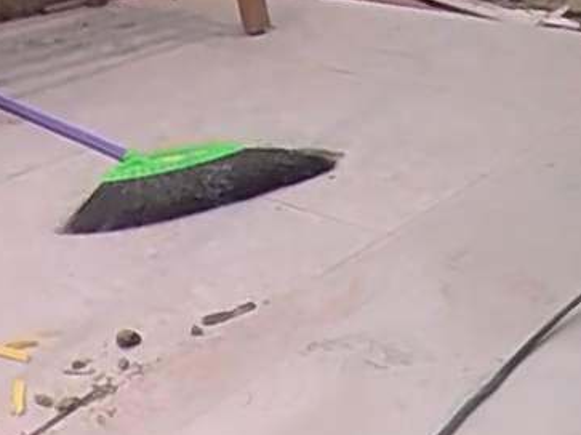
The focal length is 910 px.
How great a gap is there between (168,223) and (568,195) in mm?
544

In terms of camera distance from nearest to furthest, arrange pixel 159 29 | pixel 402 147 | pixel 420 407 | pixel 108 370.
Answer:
1. pixel 420 407
2. pixel 108 370
3. pixel 402 147
4. pixel 159 29

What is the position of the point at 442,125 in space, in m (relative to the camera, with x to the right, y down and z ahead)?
(0.248, -0.149, 1.476)

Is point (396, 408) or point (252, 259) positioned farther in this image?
point (252, 259)

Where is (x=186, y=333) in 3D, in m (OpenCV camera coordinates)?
(-0.112, 0.125, 0.980)

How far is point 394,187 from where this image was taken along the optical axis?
4.295ft

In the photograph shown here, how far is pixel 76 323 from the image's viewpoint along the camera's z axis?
3.282ft

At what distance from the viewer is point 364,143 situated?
1.448 m

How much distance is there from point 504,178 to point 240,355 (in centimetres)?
53.2

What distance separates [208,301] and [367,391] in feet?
1.191

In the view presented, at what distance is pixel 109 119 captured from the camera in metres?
1.600

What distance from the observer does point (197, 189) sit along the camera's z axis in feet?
4.113

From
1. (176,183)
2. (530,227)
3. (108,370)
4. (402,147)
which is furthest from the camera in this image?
(402,147)

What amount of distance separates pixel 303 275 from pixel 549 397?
1.381 ft

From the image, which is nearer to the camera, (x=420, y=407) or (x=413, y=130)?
(x=420, y=407)

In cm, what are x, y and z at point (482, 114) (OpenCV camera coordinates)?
(32.0, -17.1, 150.3)

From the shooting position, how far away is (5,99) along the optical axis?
5.318 feet

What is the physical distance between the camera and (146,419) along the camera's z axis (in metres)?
0.847

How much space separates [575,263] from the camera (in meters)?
0.880

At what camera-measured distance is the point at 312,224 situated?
1211 mm

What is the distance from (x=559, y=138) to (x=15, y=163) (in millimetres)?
862

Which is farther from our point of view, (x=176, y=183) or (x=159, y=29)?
(x=159, y=29)

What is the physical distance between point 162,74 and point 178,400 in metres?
1.072
